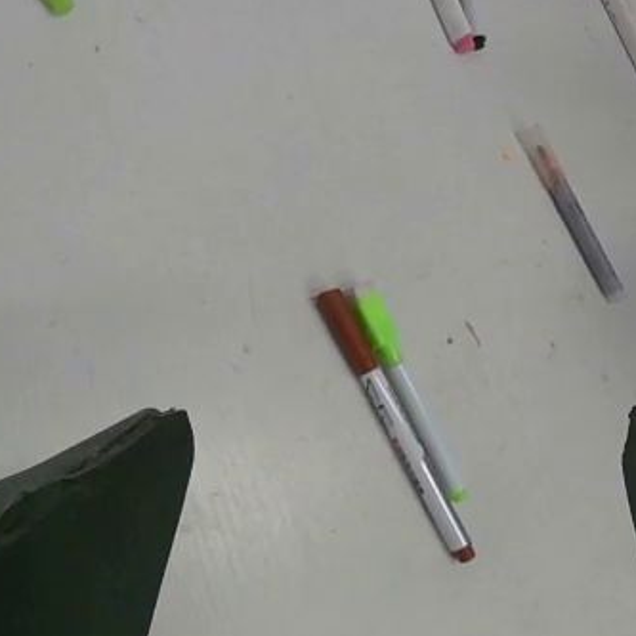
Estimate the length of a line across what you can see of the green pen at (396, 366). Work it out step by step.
Physical size ≈ 11.1 cm
Edge pixels: (361, 285), (454, 501)
Size in the image = √((454 − 361)² + (501 − 285)²) = 235 px
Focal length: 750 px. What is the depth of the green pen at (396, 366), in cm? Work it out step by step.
Distance from the camera = focal length × physical size / size in the image = 750 × 11.1 / 235 = 35.4 cm
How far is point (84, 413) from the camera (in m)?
0.279
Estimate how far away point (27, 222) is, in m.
0.286
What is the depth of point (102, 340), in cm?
29.0
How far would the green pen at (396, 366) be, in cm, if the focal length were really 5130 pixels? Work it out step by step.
Distance from the camera = focal length × physical size / size in the image = 5130 × 11.1 / 235 = 242.3 cm
